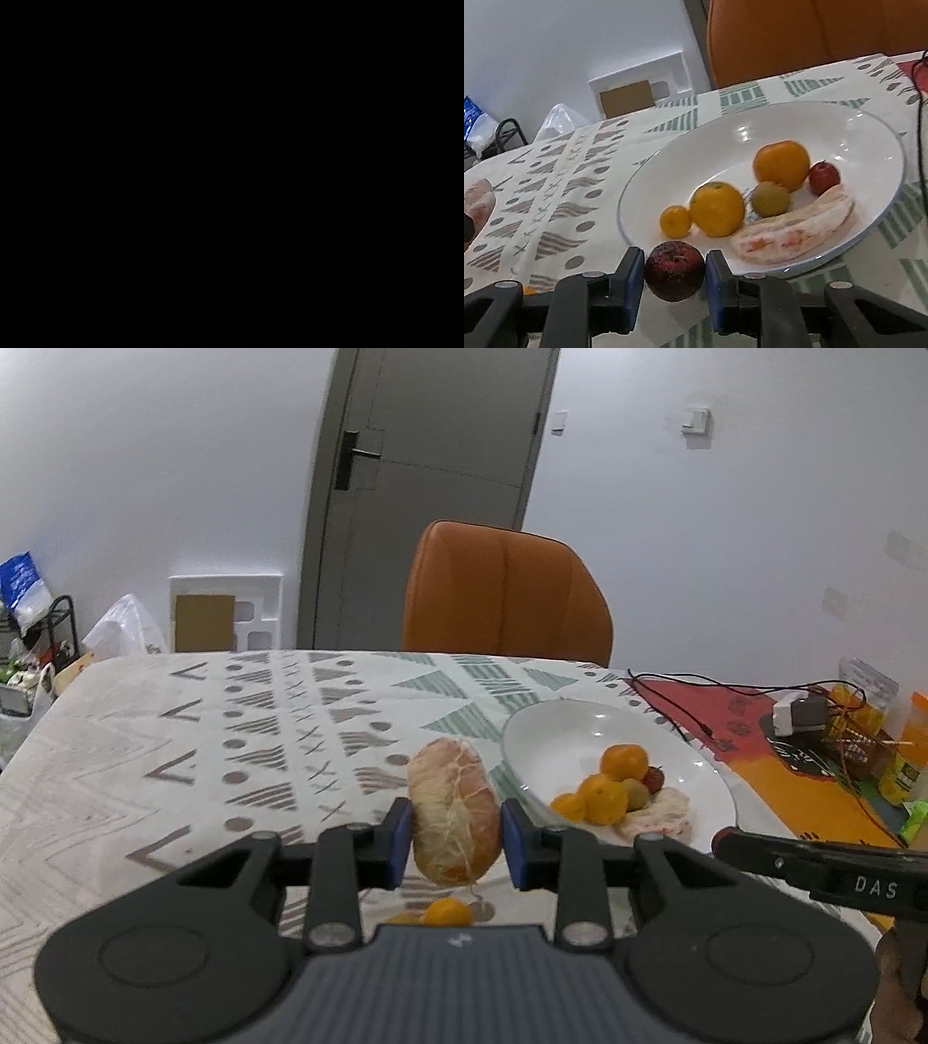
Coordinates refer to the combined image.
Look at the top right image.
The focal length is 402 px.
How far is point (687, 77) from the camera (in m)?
1.764
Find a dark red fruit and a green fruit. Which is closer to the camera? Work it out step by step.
Dark red fruit: at (674, 270), depth ≈ 12.3 cm
Green fruit: at (770, 198), depth ≈ 26.6 cm
Depths: 12.3 < 26.6
Closer to the camera: dark red fruit
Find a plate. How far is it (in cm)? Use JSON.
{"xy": [650, 178], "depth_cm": 33.0}
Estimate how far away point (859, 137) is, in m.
0.284
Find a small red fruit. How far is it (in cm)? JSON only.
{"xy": [823, 178], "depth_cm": 27.2}
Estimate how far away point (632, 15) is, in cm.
167.8
